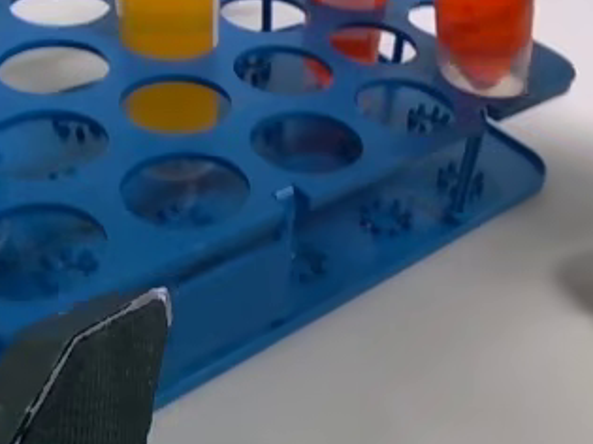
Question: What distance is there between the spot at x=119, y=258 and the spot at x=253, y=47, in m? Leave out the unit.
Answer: 0.097

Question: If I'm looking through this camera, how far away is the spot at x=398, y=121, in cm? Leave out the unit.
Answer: 21.0

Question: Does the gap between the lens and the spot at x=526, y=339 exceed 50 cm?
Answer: no

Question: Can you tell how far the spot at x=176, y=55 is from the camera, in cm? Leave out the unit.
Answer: 21.8

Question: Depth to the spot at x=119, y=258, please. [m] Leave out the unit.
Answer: 0.155

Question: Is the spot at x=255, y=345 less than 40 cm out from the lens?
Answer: yes

